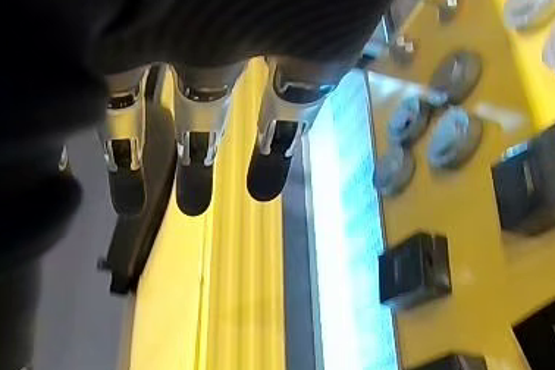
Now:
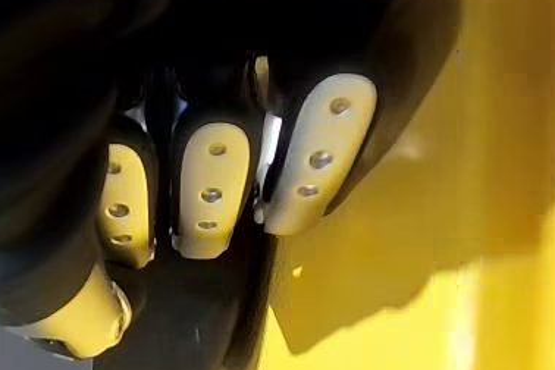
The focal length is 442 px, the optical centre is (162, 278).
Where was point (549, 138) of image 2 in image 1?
out of view
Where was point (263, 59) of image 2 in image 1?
out of view
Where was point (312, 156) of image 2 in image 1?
out of view
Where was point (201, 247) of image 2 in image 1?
out of view
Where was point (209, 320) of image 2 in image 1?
out of view
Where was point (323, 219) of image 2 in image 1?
out of view
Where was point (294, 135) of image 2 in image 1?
out of view
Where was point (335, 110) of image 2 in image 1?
out of view
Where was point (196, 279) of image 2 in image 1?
out of view
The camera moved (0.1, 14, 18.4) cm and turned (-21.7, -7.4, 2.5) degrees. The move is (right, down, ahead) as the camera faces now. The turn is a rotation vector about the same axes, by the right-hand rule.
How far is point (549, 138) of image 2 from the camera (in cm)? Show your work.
In image 1: out of view, so can't triangulate
Depth by eye ~ 6.7 cm
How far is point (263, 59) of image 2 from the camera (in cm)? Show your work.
In image 1: out of view, so can't triangulate
Depth by eye ~ 8.7 cm
